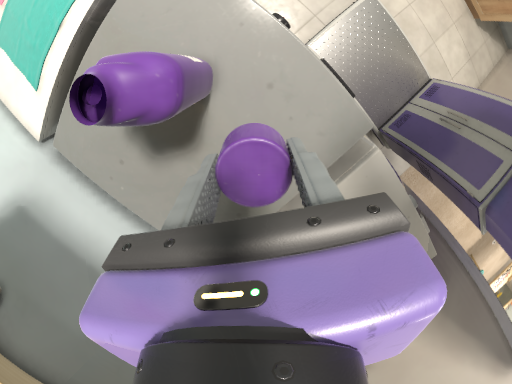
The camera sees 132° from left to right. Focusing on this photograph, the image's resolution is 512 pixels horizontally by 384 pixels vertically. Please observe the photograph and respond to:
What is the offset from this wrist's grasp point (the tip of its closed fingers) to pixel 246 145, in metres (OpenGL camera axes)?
(-0.005, 0.003, 0.037)

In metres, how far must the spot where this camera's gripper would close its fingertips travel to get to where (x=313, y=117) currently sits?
0.29

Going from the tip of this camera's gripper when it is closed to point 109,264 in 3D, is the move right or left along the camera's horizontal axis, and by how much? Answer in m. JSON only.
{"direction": "left", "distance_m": 0.054}

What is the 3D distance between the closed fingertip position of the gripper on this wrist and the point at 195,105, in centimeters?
28.7

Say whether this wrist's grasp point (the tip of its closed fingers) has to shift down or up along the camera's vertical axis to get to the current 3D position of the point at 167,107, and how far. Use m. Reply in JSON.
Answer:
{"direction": "up", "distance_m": 0.062}

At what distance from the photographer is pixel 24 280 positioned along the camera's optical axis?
9.28 inches

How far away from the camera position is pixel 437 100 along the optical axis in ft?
2.50

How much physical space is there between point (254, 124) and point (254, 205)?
0.212ft

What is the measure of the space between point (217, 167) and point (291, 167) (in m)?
0.05

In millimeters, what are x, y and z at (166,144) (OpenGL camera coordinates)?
(-192, 102, -444)

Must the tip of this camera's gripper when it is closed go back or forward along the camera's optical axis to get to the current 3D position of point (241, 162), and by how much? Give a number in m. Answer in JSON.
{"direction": "back", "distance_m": 0.031}

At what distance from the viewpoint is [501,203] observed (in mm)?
360

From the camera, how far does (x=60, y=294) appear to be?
286 mm

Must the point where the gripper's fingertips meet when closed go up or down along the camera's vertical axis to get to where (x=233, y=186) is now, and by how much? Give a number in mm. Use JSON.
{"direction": "down", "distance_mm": 24}

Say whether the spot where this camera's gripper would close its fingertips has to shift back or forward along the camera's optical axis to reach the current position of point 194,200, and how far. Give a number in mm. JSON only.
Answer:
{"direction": "back", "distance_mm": 64}

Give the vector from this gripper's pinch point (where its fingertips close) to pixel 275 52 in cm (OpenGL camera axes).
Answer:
(3.7, 22.7, -16.8)

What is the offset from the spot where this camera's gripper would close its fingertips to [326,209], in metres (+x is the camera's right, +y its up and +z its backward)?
(0.025, -0.034, 0.111)

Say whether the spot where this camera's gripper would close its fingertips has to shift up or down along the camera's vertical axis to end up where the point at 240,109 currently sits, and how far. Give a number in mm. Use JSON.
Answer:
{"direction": "up", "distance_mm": 131}

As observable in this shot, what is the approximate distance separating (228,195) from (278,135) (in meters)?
0.06

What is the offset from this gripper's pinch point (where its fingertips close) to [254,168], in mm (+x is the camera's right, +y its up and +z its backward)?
(0, -11, 28)
